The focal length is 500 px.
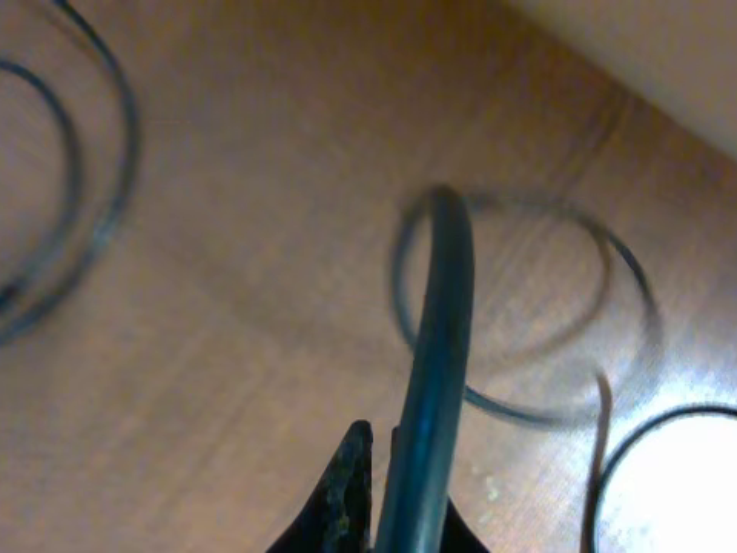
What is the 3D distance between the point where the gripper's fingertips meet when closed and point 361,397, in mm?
207

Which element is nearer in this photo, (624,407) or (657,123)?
(624,407)

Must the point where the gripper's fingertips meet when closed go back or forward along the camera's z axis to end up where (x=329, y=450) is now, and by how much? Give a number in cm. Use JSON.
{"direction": "forward", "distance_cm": 19.9}

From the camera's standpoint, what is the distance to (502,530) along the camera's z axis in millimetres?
287

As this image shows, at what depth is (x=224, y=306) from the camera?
30.6 centimetres

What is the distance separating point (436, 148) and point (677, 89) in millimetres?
162

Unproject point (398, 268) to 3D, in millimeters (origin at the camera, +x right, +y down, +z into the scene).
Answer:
(19, -5, 309)

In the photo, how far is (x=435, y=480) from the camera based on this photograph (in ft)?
0.21

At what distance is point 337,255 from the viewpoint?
0.31 meters

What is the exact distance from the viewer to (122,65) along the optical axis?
1.078 feet

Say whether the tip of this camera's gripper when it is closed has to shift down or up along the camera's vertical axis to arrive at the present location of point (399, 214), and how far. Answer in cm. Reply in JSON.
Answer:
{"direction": "up", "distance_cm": 7.4}

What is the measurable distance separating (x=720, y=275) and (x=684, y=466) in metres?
0.12

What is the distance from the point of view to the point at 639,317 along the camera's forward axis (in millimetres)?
305

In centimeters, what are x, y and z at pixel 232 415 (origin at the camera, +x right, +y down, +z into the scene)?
(-8.0, 8.2, 29.6)

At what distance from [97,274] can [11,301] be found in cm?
5.3

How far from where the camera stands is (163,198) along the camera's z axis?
31.5cm

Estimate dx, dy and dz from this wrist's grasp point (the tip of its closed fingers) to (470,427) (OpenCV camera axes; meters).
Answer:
(0.058, 0.056, 0.200)

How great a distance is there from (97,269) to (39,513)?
0.14m

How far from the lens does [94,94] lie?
0.33 m

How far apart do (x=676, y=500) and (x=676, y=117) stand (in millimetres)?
244

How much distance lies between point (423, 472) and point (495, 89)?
0.31m

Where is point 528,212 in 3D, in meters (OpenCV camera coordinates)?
(0.102, -0.041, 0.314)

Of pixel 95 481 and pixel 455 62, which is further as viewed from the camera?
pixel 455 62

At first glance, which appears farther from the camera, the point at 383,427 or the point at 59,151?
the point at 59,151

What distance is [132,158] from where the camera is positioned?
0.32 metres
